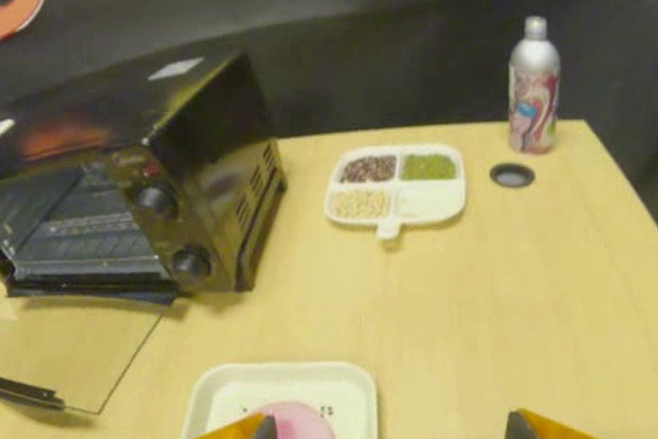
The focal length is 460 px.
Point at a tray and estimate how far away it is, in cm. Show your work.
Position in the image: (428, 203)
Opposite edges: (326, 194), (465, 188)
Size in the image = sqrt((465 - 326)^2 + (194 - 188)^2) = 139 px
Actual size: about 15.4 cm
Depth = focal length * actual size / size in the image = 460 * 15.4 / 139 = 51.0 cm
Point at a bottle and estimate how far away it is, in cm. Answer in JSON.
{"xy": [534, 64], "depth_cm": 45.9}
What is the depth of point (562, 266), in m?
0.40
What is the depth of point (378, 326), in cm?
37.1
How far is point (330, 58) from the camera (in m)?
0.64
